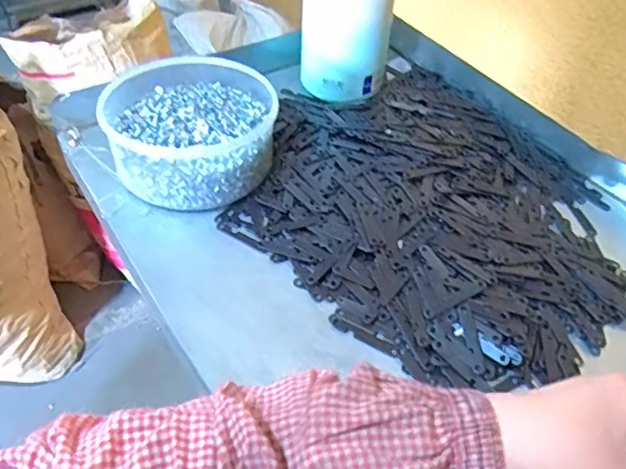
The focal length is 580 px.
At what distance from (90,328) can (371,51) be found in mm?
1112

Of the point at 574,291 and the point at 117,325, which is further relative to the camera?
the point at 117,325

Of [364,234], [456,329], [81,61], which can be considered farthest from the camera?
[81,61]

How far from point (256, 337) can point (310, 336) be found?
0.038m

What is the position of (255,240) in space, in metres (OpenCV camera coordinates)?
(-0.047, 0.005, 0.478)

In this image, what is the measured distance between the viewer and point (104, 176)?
532 millimetres

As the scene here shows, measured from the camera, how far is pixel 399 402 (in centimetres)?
27.8

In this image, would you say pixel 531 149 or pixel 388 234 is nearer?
pixel 388 234

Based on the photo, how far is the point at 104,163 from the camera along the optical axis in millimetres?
547

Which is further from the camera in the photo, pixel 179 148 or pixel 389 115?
pixel 389 115

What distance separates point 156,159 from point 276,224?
11.4 cm

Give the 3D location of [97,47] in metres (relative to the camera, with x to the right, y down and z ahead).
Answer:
(-0.424, -0.369, 1.146)

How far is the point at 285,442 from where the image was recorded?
0.280 m

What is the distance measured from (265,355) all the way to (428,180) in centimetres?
22.1

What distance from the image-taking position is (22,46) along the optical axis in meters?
1.210

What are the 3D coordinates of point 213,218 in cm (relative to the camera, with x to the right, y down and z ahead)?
(-8.5, -1.4, 49.5)

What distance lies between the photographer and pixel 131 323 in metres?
1.450

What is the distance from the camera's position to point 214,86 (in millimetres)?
558

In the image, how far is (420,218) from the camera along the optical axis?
480mm

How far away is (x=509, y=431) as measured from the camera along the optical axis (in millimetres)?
276

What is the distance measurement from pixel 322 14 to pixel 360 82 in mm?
80

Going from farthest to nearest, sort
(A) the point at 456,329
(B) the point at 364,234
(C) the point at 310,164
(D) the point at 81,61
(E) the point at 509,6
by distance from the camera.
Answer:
(E) the point at 509,6 → (D) the point at 81,61 → (C) the point at 310,164 → (B) the point at 364,234 → (A) the point at 456,329

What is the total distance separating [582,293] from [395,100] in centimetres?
27.8
